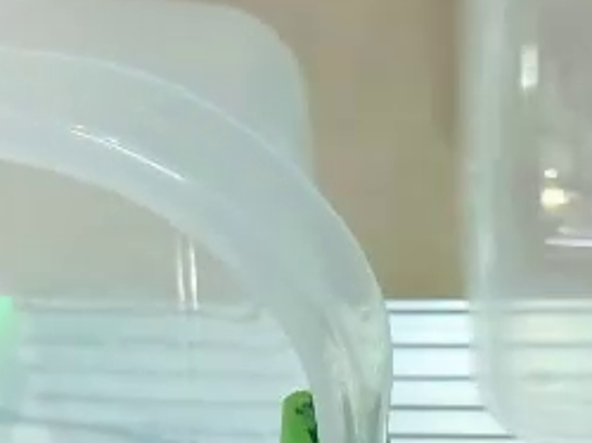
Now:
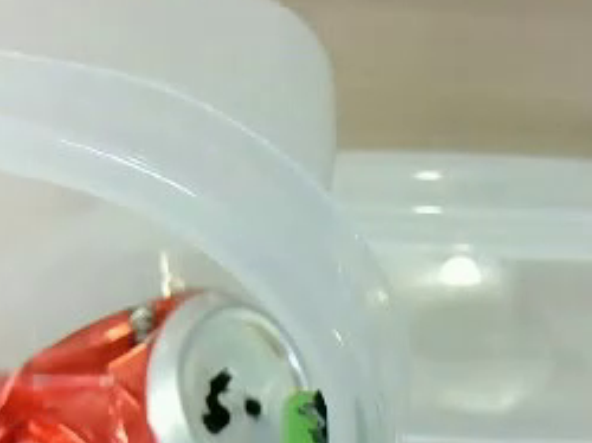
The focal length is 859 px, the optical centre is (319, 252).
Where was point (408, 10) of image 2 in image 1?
out of view
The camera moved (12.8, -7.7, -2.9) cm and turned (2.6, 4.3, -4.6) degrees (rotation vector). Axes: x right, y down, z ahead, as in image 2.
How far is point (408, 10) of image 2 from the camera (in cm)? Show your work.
In image 1: out of view, so can't triangulate
Depth by eye: about 28.9 cm
